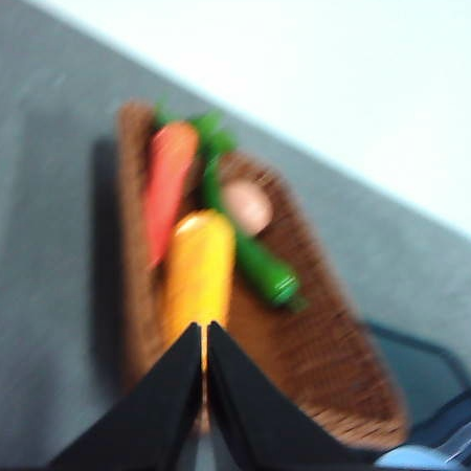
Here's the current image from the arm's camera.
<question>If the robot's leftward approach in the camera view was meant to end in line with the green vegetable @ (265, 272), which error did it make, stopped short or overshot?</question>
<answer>overshot</answer>
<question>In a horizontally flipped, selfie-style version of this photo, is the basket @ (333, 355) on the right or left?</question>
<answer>left</answer>
